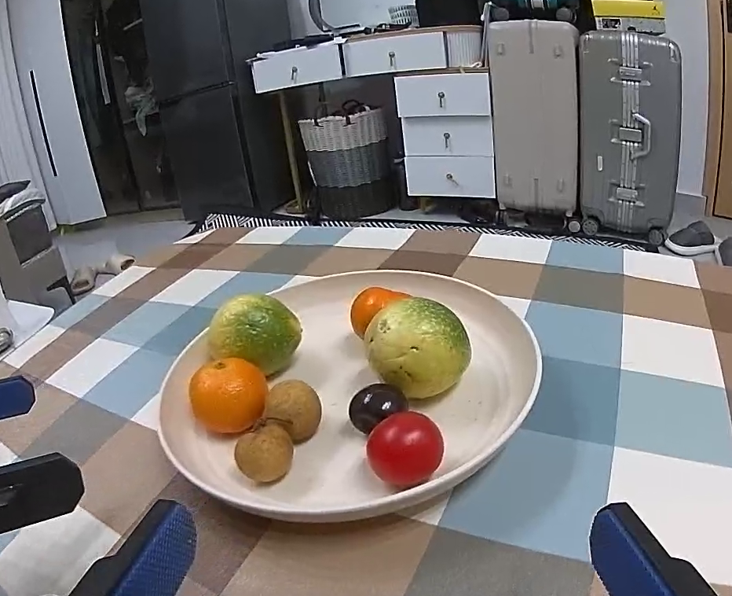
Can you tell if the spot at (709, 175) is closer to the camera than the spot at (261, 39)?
Yes
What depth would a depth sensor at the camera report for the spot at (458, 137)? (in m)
1.64
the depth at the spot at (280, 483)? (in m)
0.20
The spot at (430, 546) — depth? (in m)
0.17
